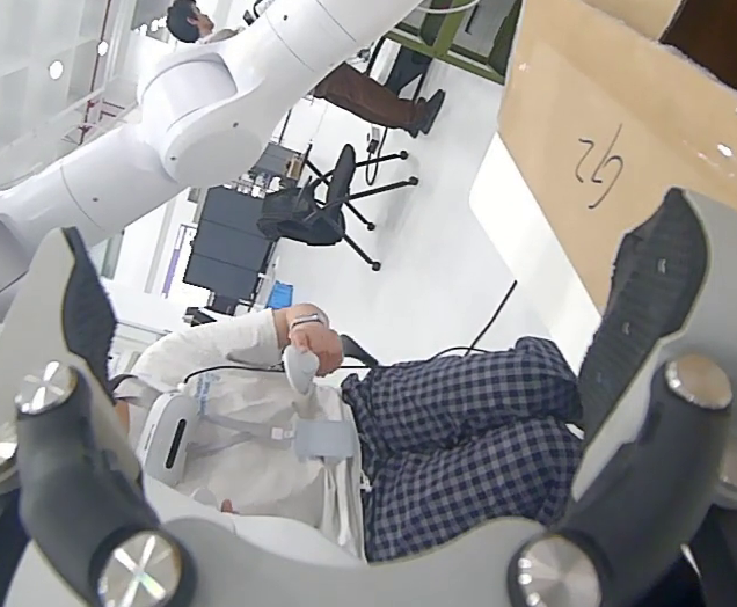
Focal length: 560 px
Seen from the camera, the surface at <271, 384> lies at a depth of 43 in.
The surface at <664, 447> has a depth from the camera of 3 in.
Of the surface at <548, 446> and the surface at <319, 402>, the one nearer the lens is the surface at <548, 446>.
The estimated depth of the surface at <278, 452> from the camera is 40 in.
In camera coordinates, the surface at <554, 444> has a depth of 34 in.
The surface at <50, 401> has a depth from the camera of 3 in.
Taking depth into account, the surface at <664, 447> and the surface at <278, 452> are 39 in apart.
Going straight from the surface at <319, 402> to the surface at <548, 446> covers 17 in.
